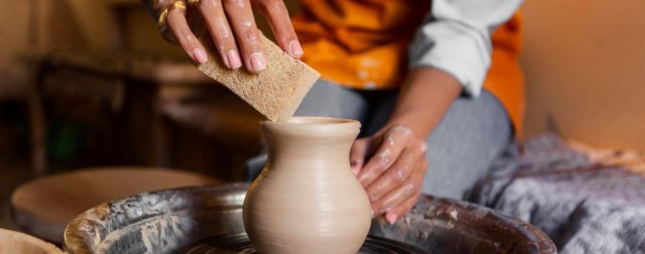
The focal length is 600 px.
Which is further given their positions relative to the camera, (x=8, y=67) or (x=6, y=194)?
(x=8, y=67)

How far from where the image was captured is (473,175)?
1.23m

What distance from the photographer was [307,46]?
1.38m

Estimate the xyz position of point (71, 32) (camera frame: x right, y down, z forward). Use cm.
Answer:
(-197, -74, 470)

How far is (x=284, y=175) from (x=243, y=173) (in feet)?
1.68

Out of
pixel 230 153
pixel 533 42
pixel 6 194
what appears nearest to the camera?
pixel 533 42

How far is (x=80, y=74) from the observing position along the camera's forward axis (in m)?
3.18

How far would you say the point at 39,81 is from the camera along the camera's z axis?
342 cm

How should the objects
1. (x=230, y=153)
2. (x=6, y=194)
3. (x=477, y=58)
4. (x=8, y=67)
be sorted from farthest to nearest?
1. (x=8, y=67)
2. (x=6, y=194)
3. (x=230, y=153)
4. (x=477, y=58)

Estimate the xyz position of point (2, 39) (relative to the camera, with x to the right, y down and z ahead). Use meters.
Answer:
(-2.41, -0.66, 4.54)

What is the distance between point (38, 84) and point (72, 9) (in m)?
1.51

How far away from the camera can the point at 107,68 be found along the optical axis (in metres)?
2.85

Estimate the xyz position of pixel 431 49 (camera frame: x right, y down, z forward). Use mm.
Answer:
(210, -149, 1152)

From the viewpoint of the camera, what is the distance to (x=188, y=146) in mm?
2621

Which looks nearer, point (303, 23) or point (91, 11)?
point (303, 23)

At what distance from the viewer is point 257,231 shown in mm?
702

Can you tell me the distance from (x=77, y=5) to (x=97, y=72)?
6.81ft

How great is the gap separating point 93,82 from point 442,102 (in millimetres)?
2351

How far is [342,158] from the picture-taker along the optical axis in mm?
734

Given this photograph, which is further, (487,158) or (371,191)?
(487,158)

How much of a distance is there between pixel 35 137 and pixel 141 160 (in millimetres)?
976

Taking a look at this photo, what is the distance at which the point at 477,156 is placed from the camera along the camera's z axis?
1.23 meters

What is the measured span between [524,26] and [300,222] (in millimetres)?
1279
